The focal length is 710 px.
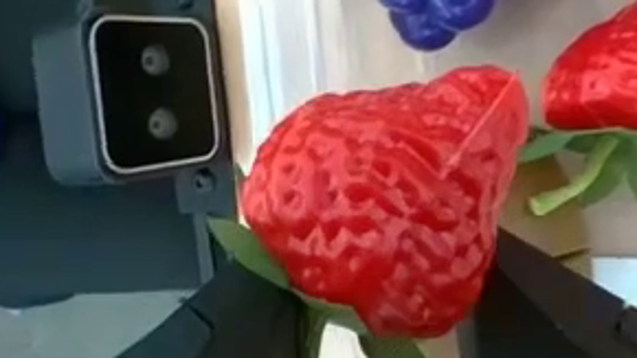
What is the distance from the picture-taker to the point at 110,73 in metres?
0.182

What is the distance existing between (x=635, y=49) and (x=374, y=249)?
3.42 inches

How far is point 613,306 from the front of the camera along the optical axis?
0.076 m

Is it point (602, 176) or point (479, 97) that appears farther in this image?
point (602, 176)

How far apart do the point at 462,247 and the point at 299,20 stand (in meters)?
0.137

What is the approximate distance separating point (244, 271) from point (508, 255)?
33 millimetres

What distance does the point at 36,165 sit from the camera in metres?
0.638

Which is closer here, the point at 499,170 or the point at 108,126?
the point at 499,170

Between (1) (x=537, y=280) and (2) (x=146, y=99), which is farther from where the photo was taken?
(2) (x=146, y=99)

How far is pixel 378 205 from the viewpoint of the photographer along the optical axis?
0.079 meters

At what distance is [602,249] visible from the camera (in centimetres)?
17.2

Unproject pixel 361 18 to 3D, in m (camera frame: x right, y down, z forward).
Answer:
(0.012, -0.044, 0.195)

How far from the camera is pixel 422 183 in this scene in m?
0.080

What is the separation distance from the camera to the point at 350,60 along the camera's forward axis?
0.199 metres

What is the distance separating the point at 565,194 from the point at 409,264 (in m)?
0.073

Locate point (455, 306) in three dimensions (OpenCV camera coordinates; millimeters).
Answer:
(16, 14, 82)

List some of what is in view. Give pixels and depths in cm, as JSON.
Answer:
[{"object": "strawberry", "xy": [624, 73], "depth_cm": 13.7}]

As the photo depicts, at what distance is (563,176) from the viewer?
0.147 meters
